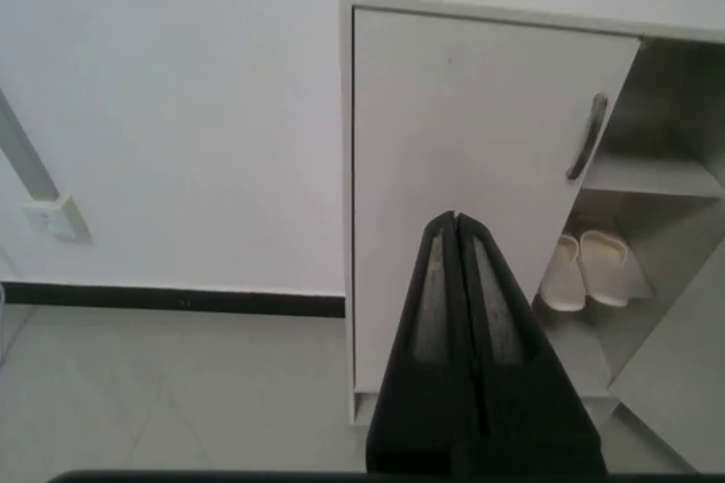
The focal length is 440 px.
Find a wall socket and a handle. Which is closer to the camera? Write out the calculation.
Wall socket: pixel (55, 220), depth ≈ 76.1 cm
Handle: pixel (599, 102), depth ≈ 37.6 cm
Compare the depths: 37.6 < 76.1
Closer to the camera: handle
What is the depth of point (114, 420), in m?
0.795
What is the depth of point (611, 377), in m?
0.804
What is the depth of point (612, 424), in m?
0.892
